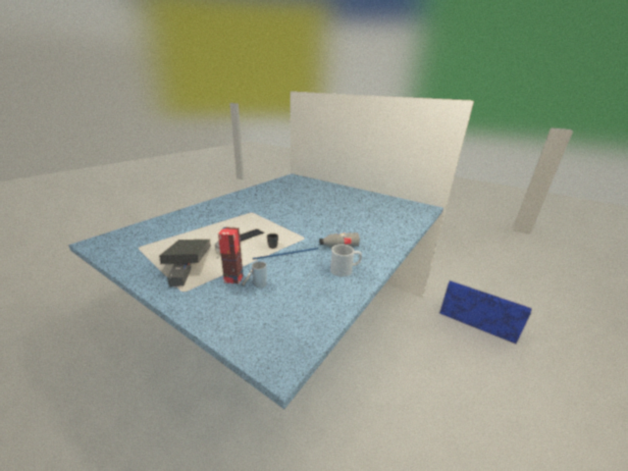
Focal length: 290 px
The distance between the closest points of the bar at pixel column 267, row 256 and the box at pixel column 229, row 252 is 9.8 centimeters.
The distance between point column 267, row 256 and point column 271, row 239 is 7.2 centimeters.
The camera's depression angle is 27°.
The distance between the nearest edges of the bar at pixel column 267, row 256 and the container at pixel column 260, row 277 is 13.3 centimeters.
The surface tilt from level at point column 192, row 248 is 13°.
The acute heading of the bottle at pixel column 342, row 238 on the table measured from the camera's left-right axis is 10°.
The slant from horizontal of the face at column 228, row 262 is 90°.
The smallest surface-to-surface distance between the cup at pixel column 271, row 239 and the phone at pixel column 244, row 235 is 8.3 centimeters.
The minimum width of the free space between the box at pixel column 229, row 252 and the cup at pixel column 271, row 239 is 19.0 centimeters.
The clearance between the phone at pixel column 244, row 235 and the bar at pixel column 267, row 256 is 12.7 centimeters.
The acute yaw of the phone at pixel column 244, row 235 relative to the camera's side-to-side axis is 45°.
